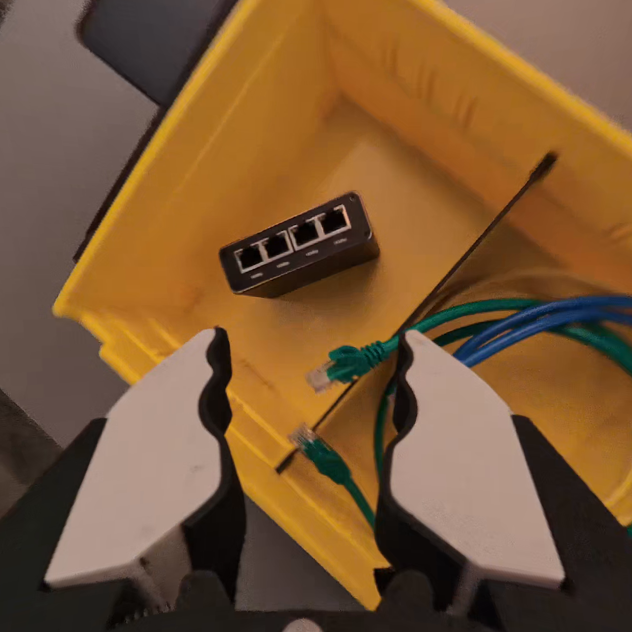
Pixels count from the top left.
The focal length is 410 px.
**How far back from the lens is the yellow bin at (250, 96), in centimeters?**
22.5 centimeters.

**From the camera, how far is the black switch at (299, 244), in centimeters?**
23.0 centimeters.

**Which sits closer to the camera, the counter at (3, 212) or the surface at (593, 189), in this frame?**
The surface at (593, 189).

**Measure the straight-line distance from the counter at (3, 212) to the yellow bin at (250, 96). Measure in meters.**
0.258 meters.

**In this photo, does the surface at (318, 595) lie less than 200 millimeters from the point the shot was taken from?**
Nope.

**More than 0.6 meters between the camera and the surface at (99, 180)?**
Nope.

